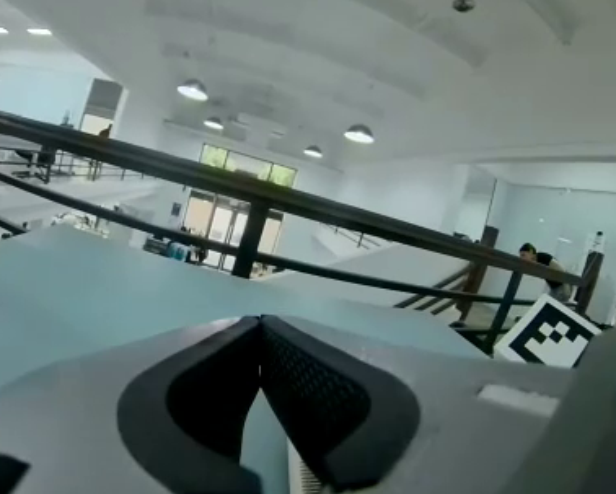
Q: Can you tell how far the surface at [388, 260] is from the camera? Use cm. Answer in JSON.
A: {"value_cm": 287}
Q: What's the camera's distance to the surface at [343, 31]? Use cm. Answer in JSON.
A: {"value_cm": 294}
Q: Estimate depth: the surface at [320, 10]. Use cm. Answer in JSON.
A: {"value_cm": 255}
